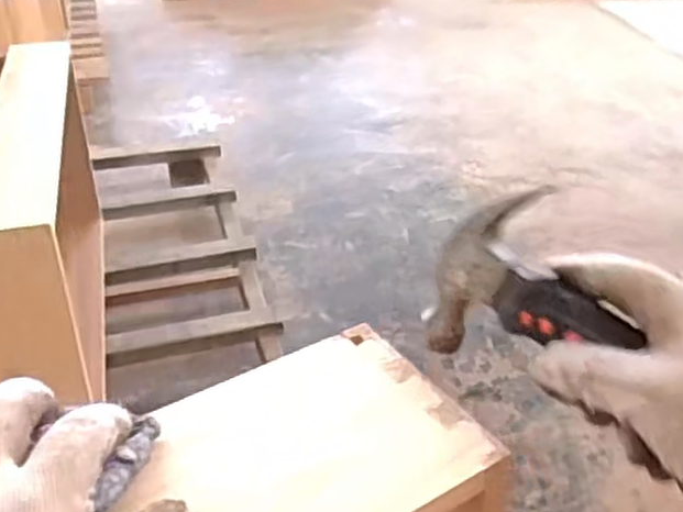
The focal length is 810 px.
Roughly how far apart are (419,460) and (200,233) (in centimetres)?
176.0

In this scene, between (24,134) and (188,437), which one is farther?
(24,134)

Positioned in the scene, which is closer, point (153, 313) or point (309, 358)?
point (309, 358)

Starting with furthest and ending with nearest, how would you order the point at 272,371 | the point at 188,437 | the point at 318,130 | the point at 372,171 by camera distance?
1. the point at 318,130
2. the point at 372,171
3. the point at 272,371
4. the point at 188,437

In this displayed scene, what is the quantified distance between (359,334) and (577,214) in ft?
5.787

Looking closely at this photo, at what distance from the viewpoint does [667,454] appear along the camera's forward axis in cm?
30.2

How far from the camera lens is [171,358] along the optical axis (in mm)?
1444

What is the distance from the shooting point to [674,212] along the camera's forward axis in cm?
220.5

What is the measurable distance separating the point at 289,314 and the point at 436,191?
698 mm

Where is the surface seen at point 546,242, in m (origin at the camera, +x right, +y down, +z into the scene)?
(0.540, -0.036, 2.094)

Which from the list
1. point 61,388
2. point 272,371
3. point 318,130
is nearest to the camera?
point 272,371

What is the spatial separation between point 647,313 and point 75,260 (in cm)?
140.5

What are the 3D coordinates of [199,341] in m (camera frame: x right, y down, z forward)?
(-0.249, 0.149, 1.454)

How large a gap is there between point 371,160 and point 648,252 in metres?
0.802

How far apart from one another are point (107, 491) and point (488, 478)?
16.0 cm

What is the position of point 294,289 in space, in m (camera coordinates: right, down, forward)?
(-0.102, 0.073, 1.784)

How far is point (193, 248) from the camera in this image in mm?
1636

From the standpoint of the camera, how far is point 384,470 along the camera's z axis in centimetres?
35.5

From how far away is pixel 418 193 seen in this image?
2182mm

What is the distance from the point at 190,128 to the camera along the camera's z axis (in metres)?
2.613

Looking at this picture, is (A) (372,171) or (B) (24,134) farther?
(A) (372,171)

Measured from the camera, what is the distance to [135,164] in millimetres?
2199

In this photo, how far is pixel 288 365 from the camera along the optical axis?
419 mm
